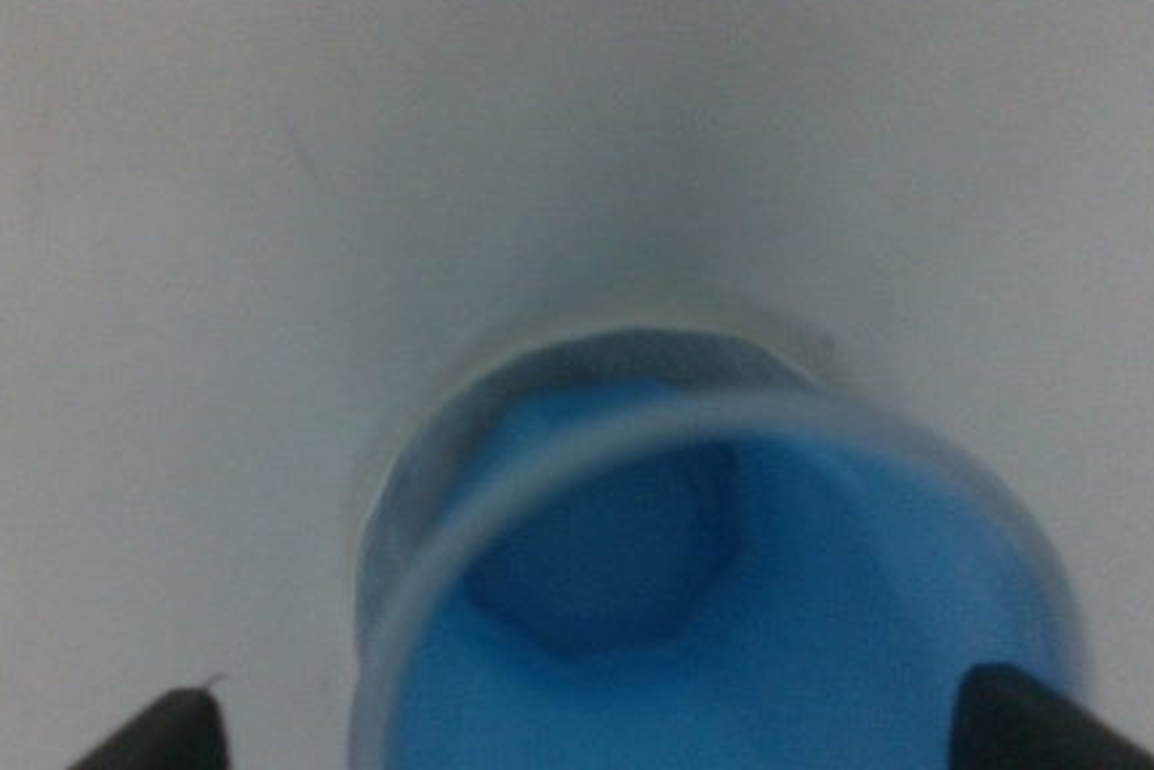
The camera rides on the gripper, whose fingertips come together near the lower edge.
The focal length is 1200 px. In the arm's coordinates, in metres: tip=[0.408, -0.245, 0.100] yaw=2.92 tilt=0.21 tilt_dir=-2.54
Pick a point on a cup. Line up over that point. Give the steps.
Cup: at (710, 678)
Where the gripper would land: (510, 538)
Offset right in the image ≈ 0.031 m
Offset up in the image ≈ -0.025 m
Image right, in the arm's axes = (cos(yaw), sin(yaw)) = (cos(2.92), sin(2.92)) = (-0.976, 0.220)
Image up, in the arm's axes = (-sin(yaw), cos(yaw)) = (-0.220, -0.976)
Move = offset right · image right + offset up · image up = 0.031 · (-0.976, 0.220) + (-0.025) · (-0.220, -0.976) = (-0.025, 0.031) m
Target = tip + move = (0.408, -0.245) + (-0.025, 0.031) = (0.383, -0.214) m
Distance to move = √((-0.025)² + 0.031²) = 0.040 m
Lined up before moving (within 0.02 m)? 0.040 ≥ 0.02, so no
